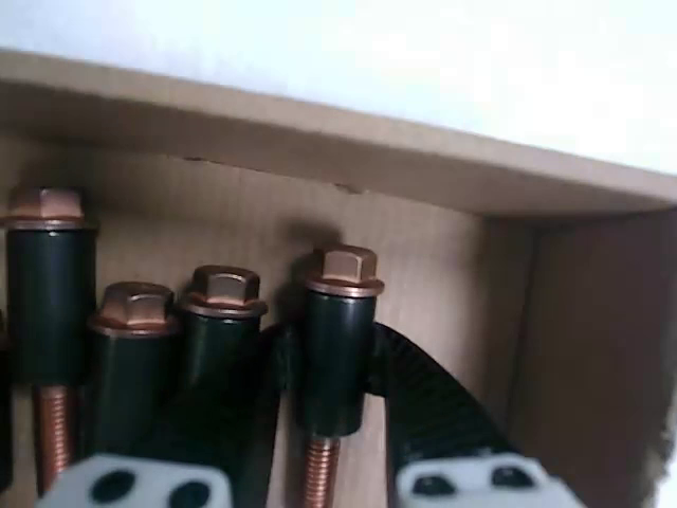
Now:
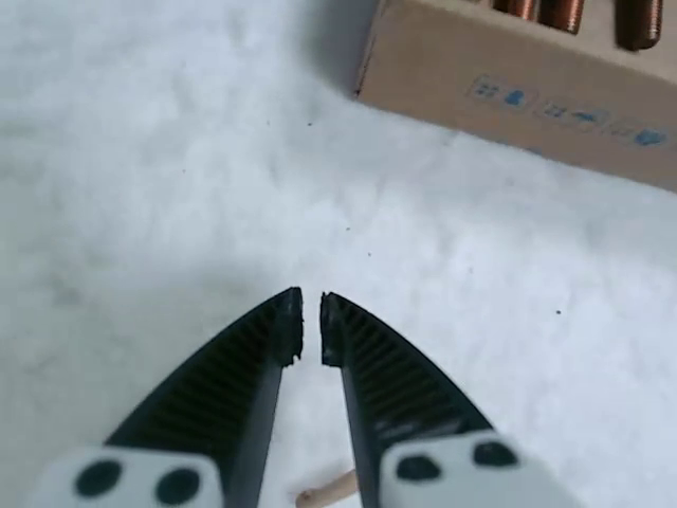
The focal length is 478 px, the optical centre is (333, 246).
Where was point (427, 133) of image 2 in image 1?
out of view
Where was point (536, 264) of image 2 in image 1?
out of view
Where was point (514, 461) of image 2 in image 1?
on the gripper
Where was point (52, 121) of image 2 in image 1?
out of view
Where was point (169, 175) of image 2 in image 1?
out of view
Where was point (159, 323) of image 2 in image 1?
out of view
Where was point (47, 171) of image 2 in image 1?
out of view
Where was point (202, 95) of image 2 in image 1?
out of view
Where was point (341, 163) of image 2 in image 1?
out of view
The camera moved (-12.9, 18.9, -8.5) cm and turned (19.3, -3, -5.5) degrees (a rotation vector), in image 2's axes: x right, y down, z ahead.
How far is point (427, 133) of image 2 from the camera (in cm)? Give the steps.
Match in image 1: out of view, so can't triangulate
Estimated depth ~ 16.9 cm
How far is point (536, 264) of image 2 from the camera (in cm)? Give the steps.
Match in image 1: out of view, so can't triangulate
Estimated depth ~ 16.0 cm
